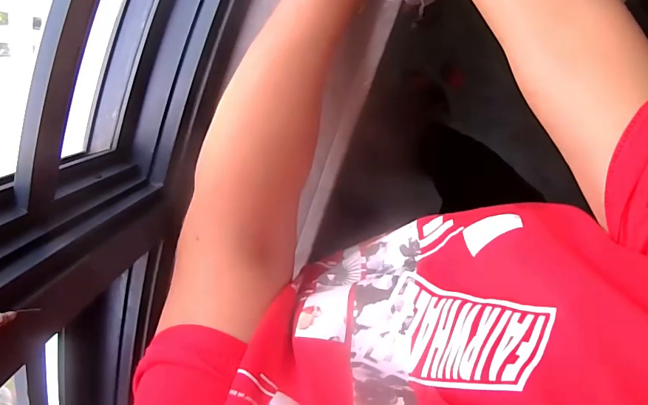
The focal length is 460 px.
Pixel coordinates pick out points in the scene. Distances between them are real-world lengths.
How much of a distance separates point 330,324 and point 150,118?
24.0 cm

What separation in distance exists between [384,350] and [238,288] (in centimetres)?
8.7

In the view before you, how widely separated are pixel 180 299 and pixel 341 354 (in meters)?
0.10

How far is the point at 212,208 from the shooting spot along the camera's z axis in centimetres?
27.2

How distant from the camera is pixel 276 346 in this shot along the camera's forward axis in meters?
0.24

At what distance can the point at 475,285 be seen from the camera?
0.776 feet

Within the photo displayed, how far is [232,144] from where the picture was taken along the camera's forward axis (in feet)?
0.93

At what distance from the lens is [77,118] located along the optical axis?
391mm

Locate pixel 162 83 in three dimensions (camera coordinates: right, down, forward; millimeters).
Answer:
(-141, -97, 366)

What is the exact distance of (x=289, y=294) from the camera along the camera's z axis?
0.28 metres

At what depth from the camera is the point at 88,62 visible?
37.9 centimetres

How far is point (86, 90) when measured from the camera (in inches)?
15.05

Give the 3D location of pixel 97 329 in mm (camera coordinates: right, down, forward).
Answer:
(-233, 137, 418)

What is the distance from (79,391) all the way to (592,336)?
0.47m

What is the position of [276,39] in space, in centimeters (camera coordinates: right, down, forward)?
(-3.4, -11.1, 30.1)

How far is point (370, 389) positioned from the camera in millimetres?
208

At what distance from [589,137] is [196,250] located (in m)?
0.24
